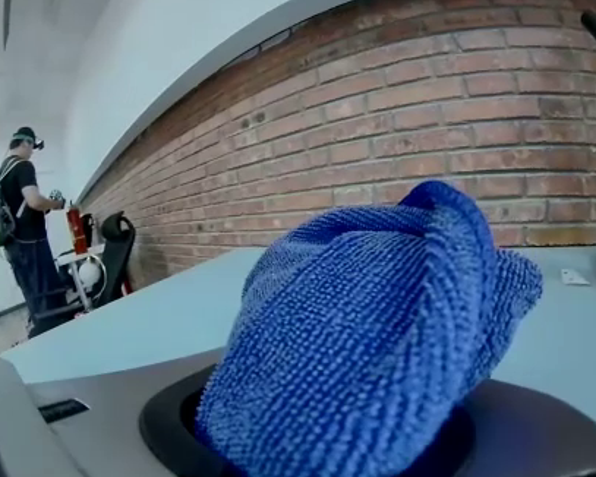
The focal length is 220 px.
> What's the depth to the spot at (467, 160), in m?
~0.401 meters
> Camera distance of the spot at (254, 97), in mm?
~661 millimeters
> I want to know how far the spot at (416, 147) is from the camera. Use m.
~0.455 meters
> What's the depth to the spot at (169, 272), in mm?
~1326 millimeters
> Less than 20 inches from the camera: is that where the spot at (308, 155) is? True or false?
false
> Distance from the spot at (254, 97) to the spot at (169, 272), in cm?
~118.0 centimeters
